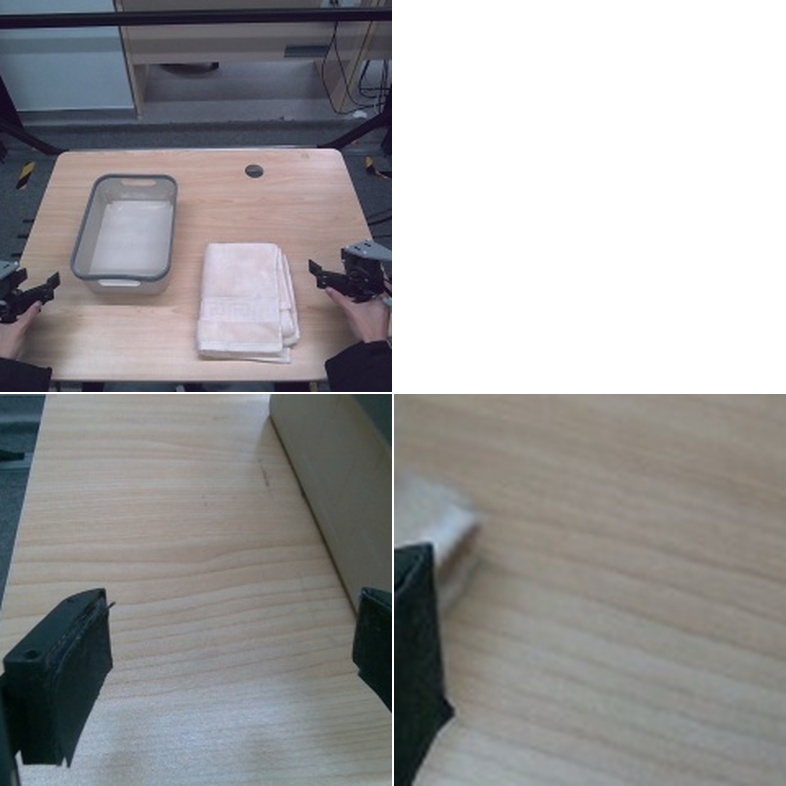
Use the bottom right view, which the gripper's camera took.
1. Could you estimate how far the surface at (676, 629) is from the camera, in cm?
Maybe 16.9 centimetres.
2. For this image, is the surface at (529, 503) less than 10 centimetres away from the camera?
nope
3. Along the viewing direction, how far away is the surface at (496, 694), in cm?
The camera is 16.6 centimetres from the surface at (496, 694).
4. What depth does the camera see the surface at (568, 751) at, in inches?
Close to 6.2 inches.
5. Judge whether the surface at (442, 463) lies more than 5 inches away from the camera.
yep
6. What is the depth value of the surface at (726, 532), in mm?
Looks like 182 millimetres.
